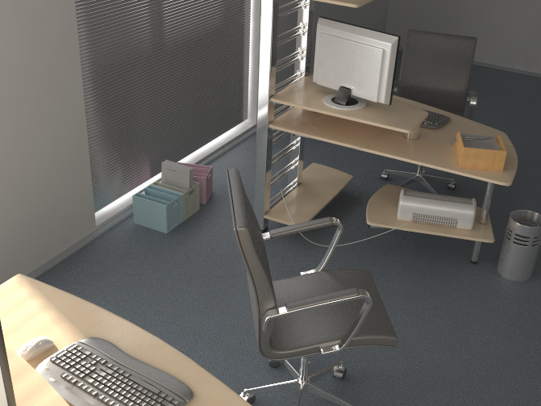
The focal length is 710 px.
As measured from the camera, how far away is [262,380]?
3.29m

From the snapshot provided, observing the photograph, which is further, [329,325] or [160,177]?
[160,177]

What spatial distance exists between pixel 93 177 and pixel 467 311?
231 cm

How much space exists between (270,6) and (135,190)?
1.63 metres

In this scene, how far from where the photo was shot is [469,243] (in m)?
4.48

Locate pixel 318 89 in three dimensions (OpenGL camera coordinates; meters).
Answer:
(0.28, 0.66, -4.21)

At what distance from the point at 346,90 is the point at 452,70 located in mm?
1265

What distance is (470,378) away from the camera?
11.0ft

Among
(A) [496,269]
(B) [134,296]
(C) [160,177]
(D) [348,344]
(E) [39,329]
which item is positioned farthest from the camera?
(C) [160,177]

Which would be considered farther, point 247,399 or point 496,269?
point 496,269

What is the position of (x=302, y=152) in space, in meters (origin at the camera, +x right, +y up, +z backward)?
(0.21, 0.33, -4.71)

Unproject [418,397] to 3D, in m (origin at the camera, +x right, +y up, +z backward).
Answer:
(0.68, -0.89, -3.22)

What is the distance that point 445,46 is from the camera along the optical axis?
4895 millimetres

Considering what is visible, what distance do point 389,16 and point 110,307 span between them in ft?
18.6

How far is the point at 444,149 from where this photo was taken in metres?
3.92

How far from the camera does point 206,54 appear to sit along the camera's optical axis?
5126 mm

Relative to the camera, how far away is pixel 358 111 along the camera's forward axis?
393 cm

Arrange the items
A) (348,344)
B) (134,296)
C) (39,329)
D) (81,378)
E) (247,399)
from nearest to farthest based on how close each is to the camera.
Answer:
1. (81,378)
2. (39,329)
3. (348,344)
4. (247,399)
5. (134,296)

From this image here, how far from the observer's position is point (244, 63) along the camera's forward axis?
5.65m

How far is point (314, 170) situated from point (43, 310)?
279cm

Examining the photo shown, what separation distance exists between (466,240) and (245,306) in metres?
1.59

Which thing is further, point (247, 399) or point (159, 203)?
point (159, 203)

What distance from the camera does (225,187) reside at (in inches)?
197
